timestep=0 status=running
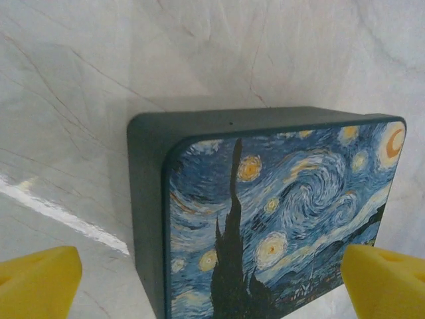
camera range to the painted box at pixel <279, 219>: 137mm
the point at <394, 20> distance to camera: 251mm
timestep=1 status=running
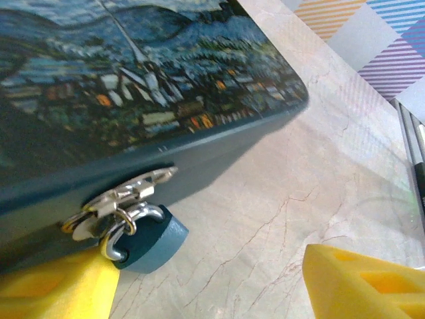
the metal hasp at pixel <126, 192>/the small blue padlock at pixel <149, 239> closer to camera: the metal hasp
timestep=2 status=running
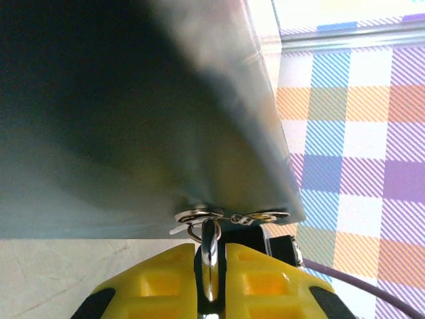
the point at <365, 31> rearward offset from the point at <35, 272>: 494mm
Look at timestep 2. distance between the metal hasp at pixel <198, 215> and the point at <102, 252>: 89mm
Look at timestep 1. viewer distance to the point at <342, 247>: 186mm
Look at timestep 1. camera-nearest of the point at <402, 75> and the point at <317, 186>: the point at <317, 186>
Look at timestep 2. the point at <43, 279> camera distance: 125mm
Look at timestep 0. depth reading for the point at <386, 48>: 258mm
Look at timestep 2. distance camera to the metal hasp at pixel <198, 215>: 105mm
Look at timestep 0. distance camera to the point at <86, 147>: 151mm
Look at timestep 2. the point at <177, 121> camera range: 53mm
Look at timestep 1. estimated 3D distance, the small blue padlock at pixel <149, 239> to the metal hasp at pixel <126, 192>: 29mm
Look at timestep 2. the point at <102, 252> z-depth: 159mm
